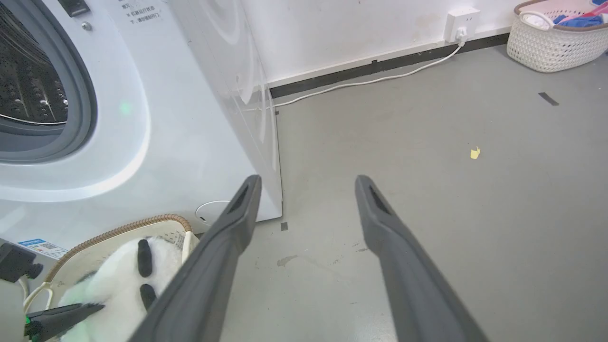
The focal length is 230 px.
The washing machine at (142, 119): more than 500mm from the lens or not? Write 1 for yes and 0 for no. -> 0
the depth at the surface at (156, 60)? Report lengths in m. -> 0.248
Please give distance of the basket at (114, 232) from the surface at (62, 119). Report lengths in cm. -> 23.3
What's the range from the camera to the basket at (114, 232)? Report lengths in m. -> 0.442
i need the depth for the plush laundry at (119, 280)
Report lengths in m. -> 0.326
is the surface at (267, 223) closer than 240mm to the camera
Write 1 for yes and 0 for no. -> 0
